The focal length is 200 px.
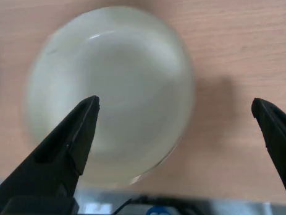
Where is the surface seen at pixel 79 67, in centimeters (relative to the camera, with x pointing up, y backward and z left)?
(3.6, -18.6, 5.6)

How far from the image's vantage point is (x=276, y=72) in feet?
0.470

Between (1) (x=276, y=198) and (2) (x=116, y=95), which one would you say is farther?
(2) (x=116, y=95)

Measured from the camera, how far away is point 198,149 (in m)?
0.146

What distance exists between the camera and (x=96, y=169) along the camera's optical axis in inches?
6.45

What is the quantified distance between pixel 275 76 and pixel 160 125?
9.5cm

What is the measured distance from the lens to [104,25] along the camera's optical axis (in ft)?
0.587

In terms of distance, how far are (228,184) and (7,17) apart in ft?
0.896

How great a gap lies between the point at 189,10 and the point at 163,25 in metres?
0.028

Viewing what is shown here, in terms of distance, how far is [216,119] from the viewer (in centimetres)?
14.7

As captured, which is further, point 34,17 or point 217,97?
point 34,17

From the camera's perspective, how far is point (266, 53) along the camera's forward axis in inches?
5.84

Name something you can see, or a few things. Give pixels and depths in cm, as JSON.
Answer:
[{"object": "dish", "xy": [110, 90], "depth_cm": 17.6}]

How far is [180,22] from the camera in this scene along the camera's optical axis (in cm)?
17.5

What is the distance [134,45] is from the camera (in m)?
0.180

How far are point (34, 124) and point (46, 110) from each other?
0.017m

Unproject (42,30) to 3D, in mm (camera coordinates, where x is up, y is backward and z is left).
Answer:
(79, -215, 102)
